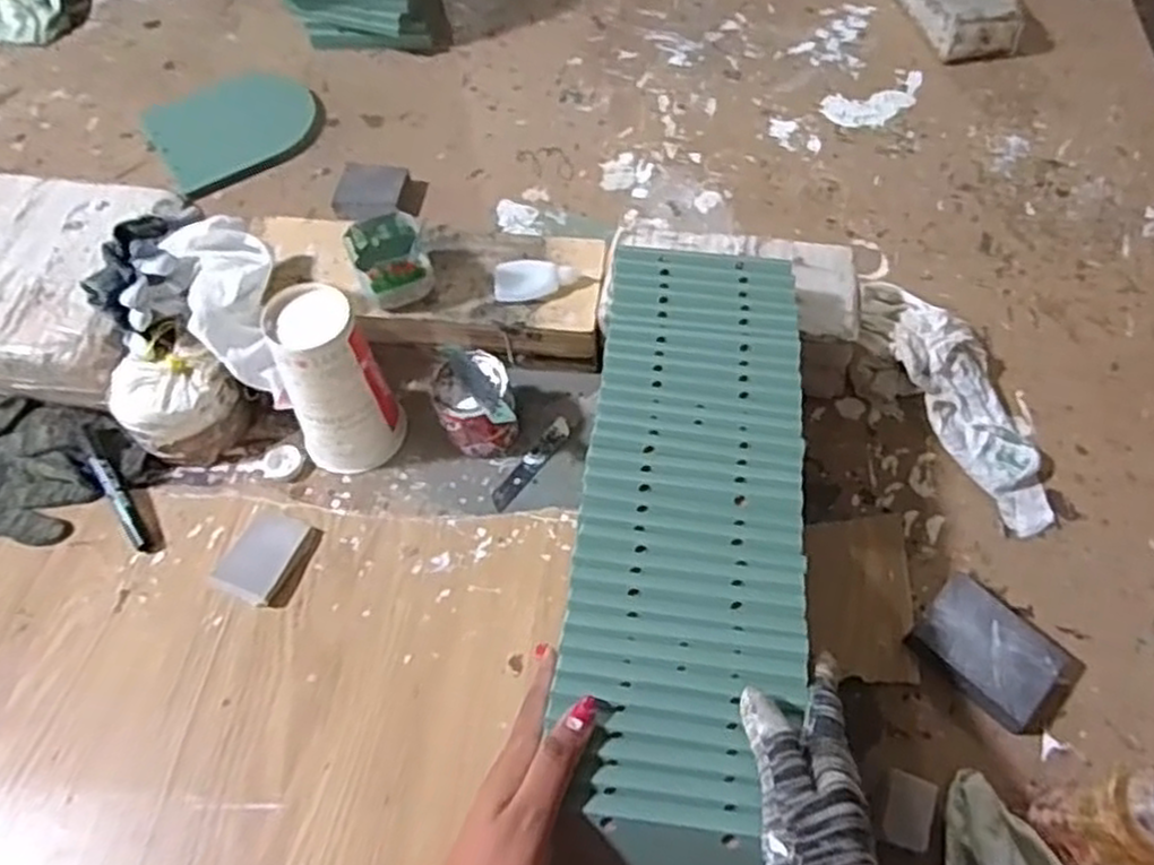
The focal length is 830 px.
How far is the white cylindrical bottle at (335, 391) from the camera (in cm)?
66.7
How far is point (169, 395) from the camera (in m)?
0.65
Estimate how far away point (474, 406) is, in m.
0.68
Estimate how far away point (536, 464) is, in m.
0.73
